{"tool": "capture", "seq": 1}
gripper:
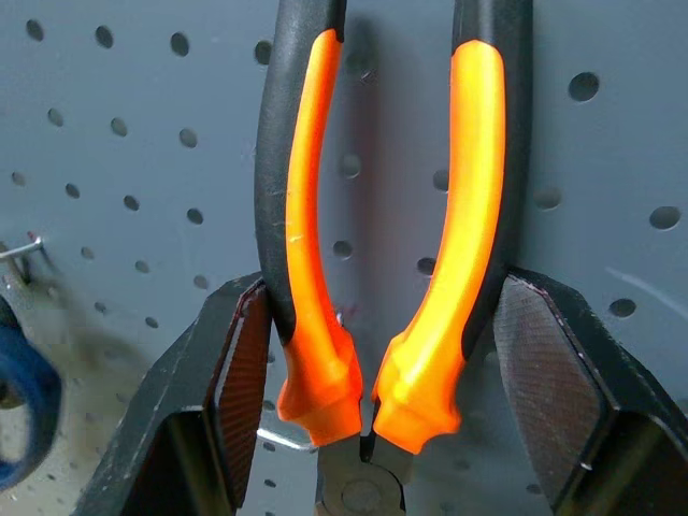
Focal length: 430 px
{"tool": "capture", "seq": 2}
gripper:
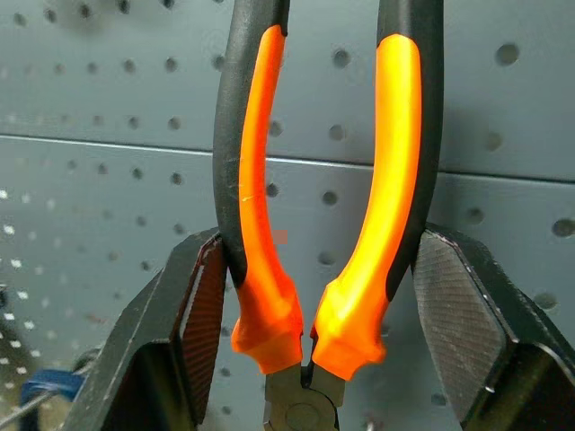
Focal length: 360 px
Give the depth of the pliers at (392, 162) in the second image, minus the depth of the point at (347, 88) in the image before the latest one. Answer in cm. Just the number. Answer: -2.2
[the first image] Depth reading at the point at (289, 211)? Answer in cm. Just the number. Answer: 8.1
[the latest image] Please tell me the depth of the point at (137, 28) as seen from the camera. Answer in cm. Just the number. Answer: 16.1
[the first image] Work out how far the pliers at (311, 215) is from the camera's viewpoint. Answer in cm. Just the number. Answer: 8.2
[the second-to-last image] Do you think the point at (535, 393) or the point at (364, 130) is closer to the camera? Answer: point at (535, 393)
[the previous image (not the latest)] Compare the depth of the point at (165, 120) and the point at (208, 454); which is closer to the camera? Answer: point at (208, 454)
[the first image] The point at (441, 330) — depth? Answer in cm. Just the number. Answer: 8.3
